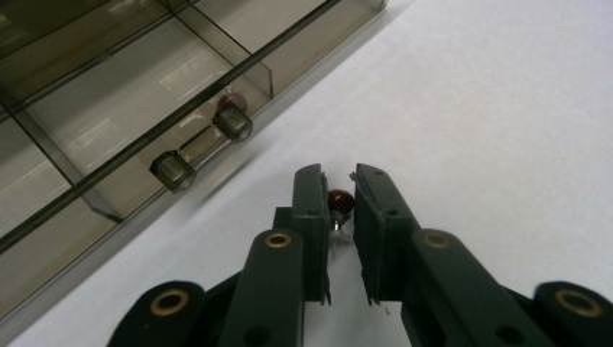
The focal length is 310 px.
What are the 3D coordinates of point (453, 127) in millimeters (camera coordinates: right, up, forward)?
(61, 19, 130)

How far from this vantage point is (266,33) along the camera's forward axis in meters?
0.142

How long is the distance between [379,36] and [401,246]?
0.112 meters

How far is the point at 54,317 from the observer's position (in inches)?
3.78

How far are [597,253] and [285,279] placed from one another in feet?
0.399

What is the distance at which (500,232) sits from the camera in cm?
11.3

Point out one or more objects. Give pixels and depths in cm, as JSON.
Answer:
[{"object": "small dark-red bead", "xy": [339, 200], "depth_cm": 8.9}]

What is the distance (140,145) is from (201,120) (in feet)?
0.067

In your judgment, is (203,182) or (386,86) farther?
(386,86)

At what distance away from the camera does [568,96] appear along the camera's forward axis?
0.458 feet

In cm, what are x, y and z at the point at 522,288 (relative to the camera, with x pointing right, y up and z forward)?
(7.4, -3.9, 10.6)

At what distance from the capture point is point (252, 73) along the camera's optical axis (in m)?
0.103

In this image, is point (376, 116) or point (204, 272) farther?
point (376, 116)

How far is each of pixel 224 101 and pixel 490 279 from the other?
0.285ft

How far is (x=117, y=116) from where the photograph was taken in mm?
122

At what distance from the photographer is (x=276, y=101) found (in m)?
0.130

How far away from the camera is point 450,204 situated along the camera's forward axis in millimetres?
117
